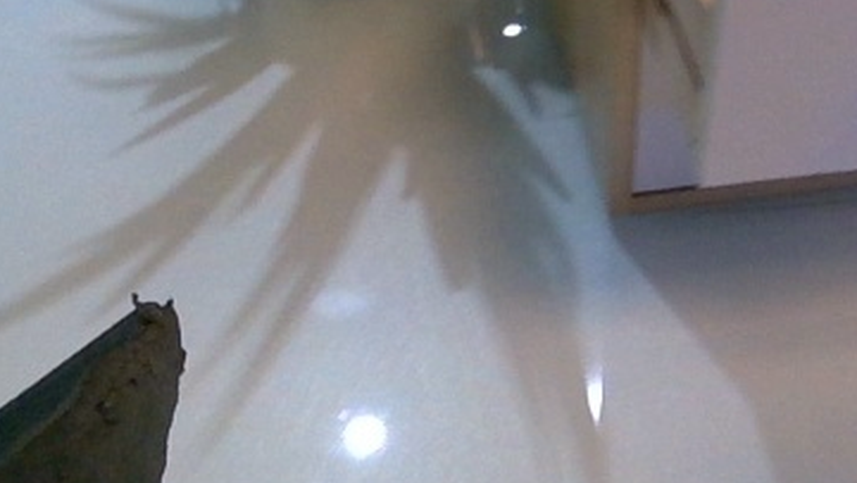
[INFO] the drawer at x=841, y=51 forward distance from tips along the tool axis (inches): 6.7
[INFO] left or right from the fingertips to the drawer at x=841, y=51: right
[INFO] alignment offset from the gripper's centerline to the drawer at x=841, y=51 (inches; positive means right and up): (3.7, -1.7)
